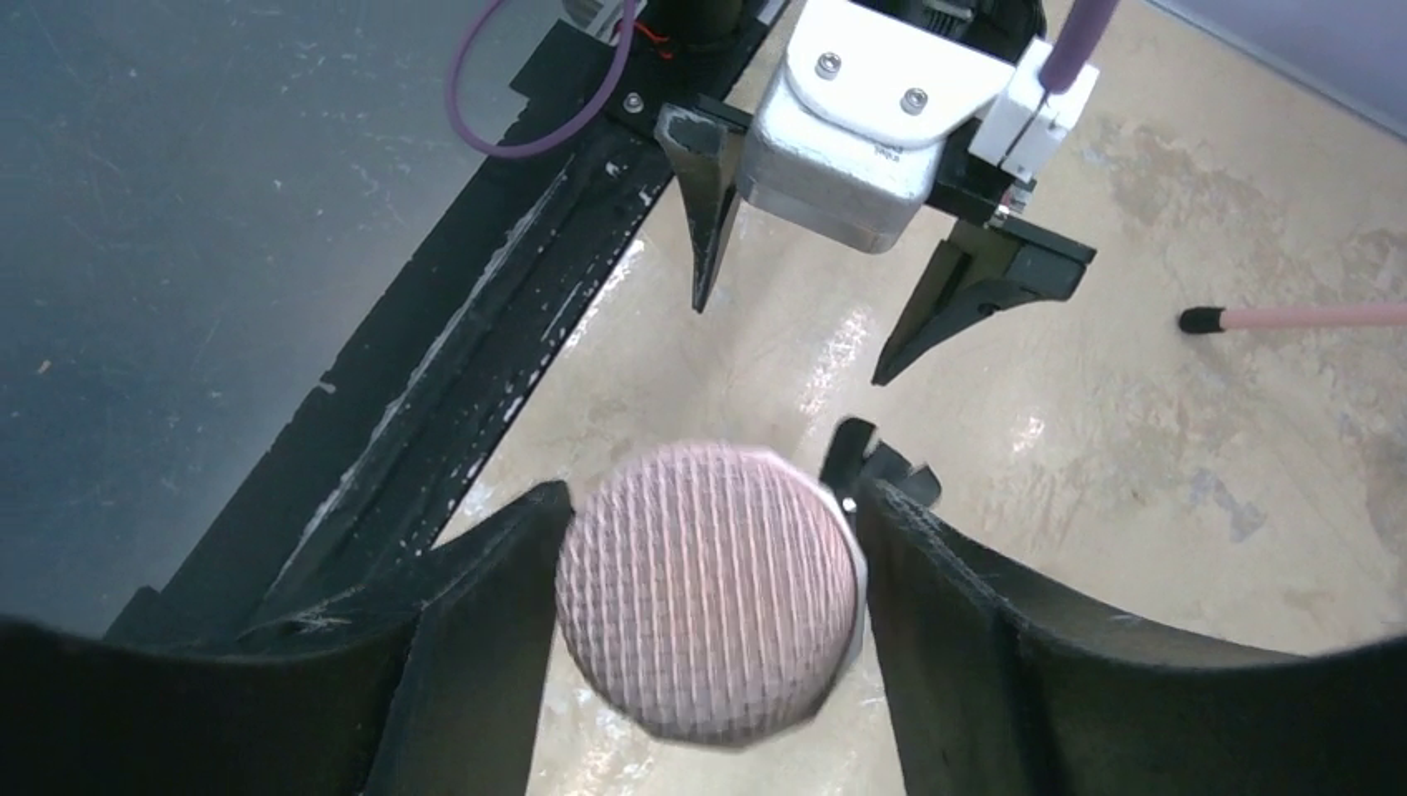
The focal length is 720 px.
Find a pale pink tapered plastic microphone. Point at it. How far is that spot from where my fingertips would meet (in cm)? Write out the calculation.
Where the fingertips would meet: pixel (707, 535), depth ~ 14.8 cm
Pale pink tapered plastic microphone: pixel (710, 567), depth ~ 12.2 cm
Forward = object depth - fingertip depth = 12.2 - 14.8 = -2.6 cm
Right of the fingertips ~ 0.1 cm
Down from the fingertips ~ 0.1 cm
Total distance = sqrt(forward**2 + right**2 + down**2) = sqrt((-2.6)**2 + 0.1**2 + 0.1**2) = 2.6 cm
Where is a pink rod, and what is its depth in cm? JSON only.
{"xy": [1361, 314], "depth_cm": 43.0}
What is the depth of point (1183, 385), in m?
0.502
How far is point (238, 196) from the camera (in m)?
0.459
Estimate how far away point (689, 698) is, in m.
0.115
